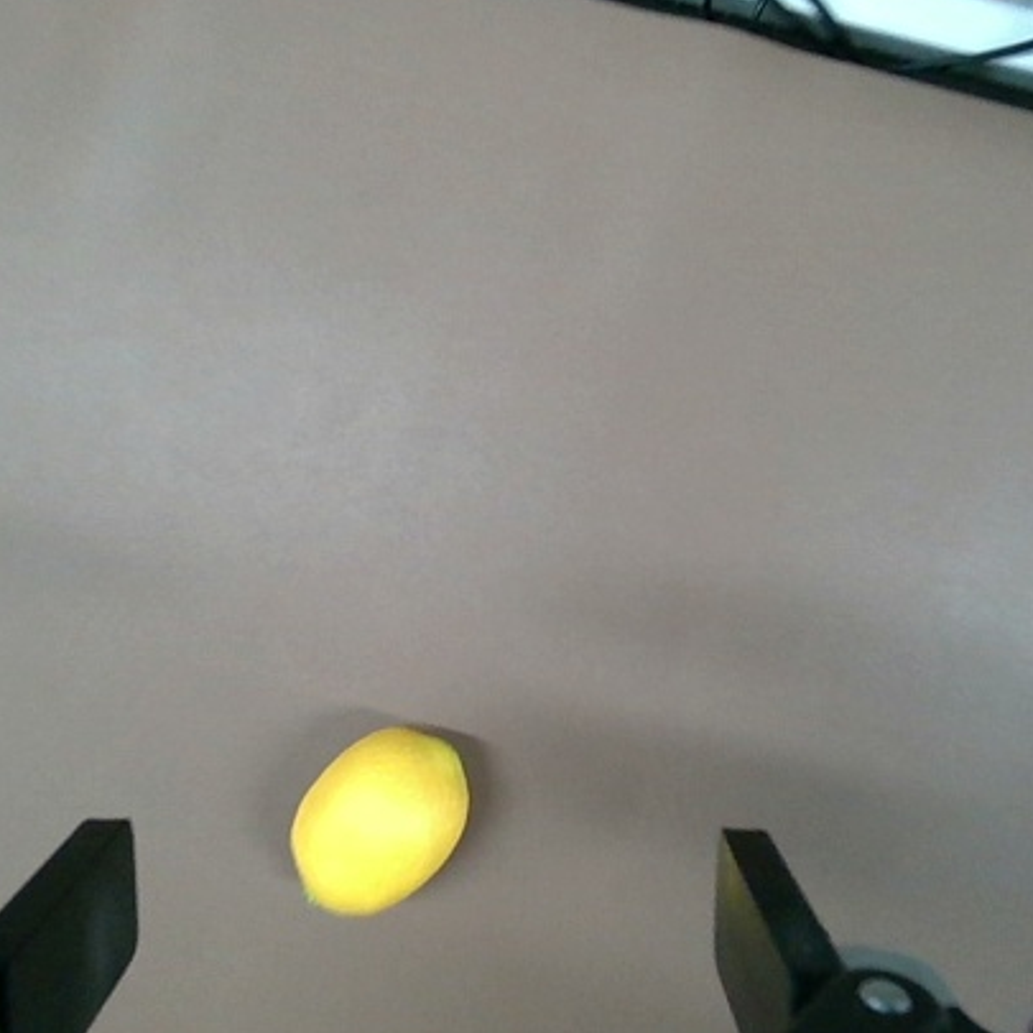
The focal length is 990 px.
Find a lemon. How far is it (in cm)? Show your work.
Pixel: (376, 825)
Endpoints: (307, 893), (453, 747)
Apparent span = sqrt((453 - 307)^2 + (893 - 747)^2) = 206 px
Actual span: about 8.6 cm
Distance from the camera = focal length * actual span / apparent span = 990 * 8.6 / 206 = 41.3 cm
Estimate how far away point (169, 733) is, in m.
0.44
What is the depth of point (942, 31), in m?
0.46
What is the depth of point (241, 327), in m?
0.44
